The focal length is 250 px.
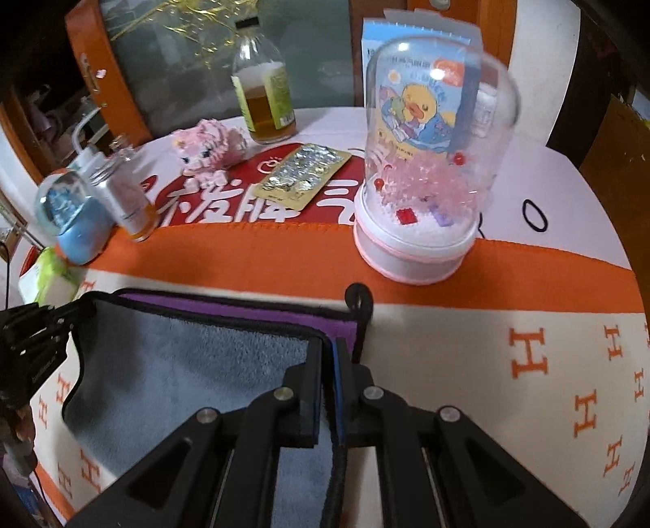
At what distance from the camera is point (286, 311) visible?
179 mm

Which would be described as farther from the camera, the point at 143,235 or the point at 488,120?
the point at 143,235

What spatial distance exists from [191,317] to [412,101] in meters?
0.199

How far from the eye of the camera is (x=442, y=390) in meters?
0.152

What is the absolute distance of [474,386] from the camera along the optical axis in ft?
0.491

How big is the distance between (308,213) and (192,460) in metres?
0.229

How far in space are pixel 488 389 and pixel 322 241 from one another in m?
0.190

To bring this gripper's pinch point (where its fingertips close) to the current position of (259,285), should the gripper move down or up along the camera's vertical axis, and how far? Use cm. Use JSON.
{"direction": "up", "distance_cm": 3.1}

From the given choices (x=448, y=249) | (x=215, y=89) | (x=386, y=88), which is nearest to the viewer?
(x=386, y=88)

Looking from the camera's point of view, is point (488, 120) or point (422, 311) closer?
point (488, 120)

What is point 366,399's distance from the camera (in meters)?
0.073

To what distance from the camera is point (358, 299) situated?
0.616ft

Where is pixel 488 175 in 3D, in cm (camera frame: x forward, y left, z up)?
(11.6, -9.7, 6.1)

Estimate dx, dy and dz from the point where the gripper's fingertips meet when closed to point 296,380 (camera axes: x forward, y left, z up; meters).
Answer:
(-0.042, 0.012, -0.001)

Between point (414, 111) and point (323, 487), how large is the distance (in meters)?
0.210

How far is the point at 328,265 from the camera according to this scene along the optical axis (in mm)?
211

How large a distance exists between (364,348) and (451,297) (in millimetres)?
83

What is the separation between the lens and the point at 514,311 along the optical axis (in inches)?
6.78

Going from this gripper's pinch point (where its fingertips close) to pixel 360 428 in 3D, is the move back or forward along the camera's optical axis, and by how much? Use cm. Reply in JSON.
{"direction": "back", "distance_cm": 6.4}

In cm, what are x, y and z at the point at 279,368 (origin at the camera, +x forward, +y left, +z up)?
(15.1, 3.0, -5.8)

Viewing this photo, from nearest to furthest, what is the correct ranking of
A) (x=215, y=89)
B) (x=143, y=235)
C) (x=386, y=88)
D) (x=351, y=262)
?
(x=386, y=88) < (x=351, y=262) < (x=143, y=235) < (x=215, y=89)

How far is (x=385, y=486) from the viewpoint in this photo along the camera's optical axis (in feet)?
0.142

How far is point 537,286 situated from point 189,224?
1.255 feet

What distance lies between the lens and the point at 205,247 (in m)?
0.234

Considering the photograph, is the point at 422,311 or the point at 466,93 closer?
the point at 466,93

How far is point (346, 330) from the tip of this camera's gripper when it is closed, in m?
0.036

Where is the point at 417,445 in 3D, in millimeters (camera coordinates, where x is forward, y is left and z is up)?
(52, -24, -44)
